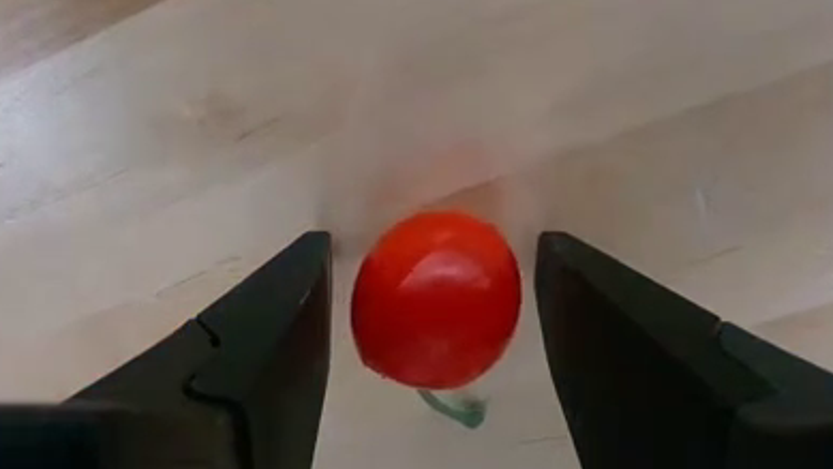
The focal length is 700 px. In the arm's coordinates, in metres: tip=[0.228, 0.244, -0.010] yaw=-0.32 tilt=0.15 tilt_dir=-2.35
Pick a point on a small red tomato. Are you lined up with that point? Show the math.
Small red tomato: pixel (435, 300)
Where the gripper would land: (447, 268)
Offset right in the picture ≈ -0.002 m
Offset up in the picture ≈ 0.005 m (measured in the arm's xy plane; from this camera angle, the point appears below the landing spot)
Picture right, in the arm's axes = (cos(yaw), sin(yaw)) = (cos(-0.32), sin(-0.32)) = (0.949, -0.315)
Picture up, in the arm's axes = (-sin(yaw), cos(yaw)) = (0.315, 0.949)
Move = offset right · picture right + offset up · picture up = -0.002 · (0.949, -0.315) + 0.005 · (0.315, 0.949) = (0.000, 0.005) m
New position = tip + move = (0.228, 0.244) + (0.000, 0.005) = (0.228, 0.249) m
Distance to move = √(0.000² + 0.005²) = 0.005 m
Lined up (within 0.02 m)? 0.005 < 0.02, so yes
